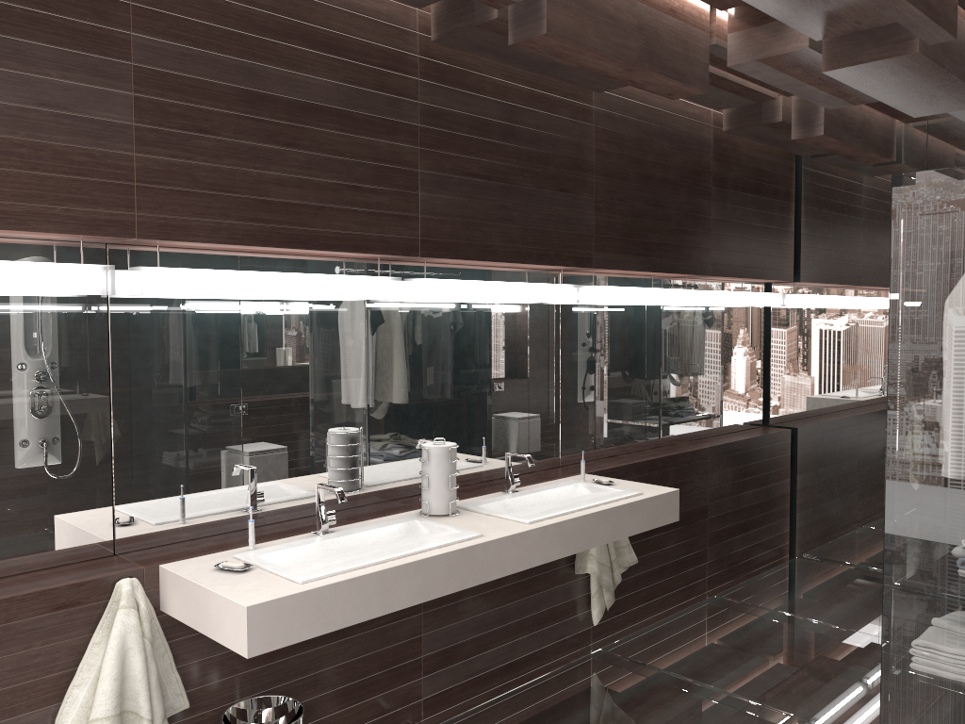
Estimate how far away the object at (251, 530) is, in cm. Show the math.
Edge pixels: (250, 505), (252, 549)
Actual size ≈ 13.4 cm
Size in pixels = √((252 − 250)² + (549 − 505)²) = 44 px
Focal length ≈ 840 px
Distance = focal length × actual size ÷ size in pixels = 840 × 13.4 ÷ 44 = 255.8 cm
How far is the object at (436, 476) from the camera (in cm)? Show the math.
Edge pixels: (437, 437), (440, 515)
Actual size ≈ 27.9 cm
Size in pixels = √((440 − 437)² + (515 − 437)²) = 78 px
Distance = focal length × actual size ÷ size in pixels = 840 × 27.9 ÷ 78 = 300.5 cm
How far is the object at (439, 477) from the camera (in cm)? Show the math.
Edge pixels: (437, 437), (440, 515)
Actual size ≈ 27.8 cm
Size in pixels = √((440 − 437)² + (515 − 437)²) = 78 px
Distance = focal length × actual size ÷ size in pixels = 840 × 27.8 ÷ 78 = 299.4 cm
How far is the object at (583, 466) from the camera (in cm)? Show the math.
Edge pixels: (583, 450), (583, 482)
Actual size ≈ 13.4 cm
Size in pixels = 482 − 450 = 32 px
Distance = focal length × actual size ÷ size in pixels = 840 × 13.4 ÷ 32 = 351.8 cm
